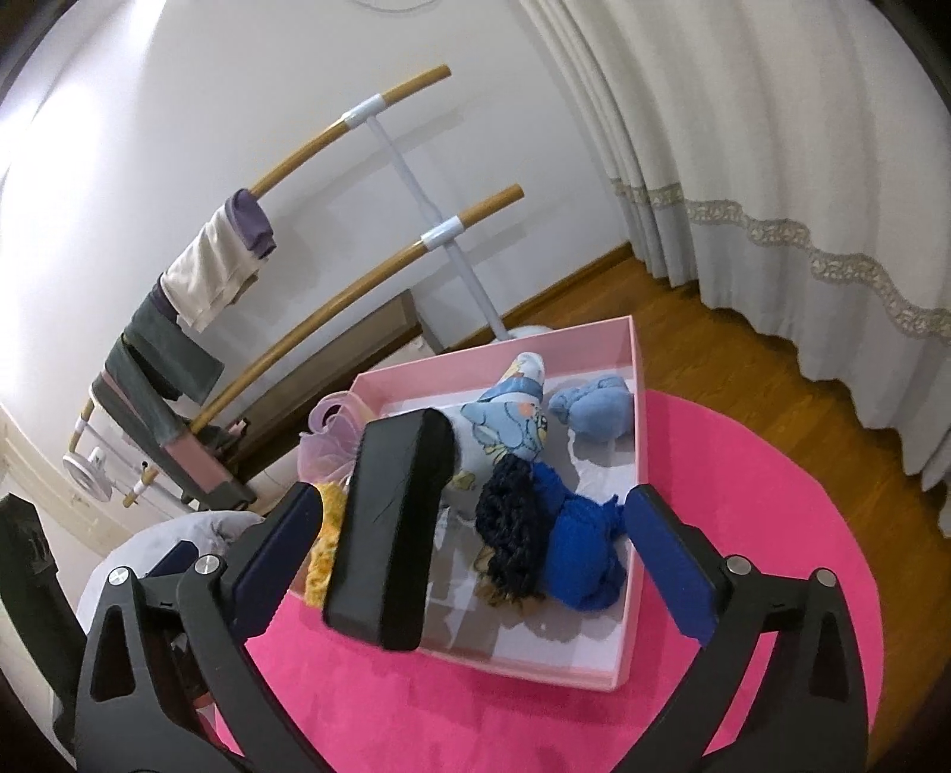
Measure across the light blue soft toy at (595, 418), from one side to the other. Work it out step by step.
Actual size ≈ 3.9 cm
Opposite edges: (585, 384), (603, 442)
Apparent size = √((603 - 585)² + (442 - 384)²) = 61 px
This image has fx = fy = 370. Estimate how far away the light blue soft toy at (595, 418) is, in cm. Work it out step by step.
Distance from the camera = focal length × actual size / apparent size = 370 × 3.9 / 61 = 23.7 cm
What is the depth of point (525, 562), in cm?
15.9
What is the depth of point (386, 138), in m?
0.883
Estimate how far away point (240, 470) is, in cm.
133.9
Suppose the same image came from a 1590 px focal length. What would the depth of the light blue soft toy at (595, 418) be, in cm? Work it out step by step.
Distance from the camera = focal length × actual size / apparent size = 1590 × 3.9 / 61 = 101.7 cm
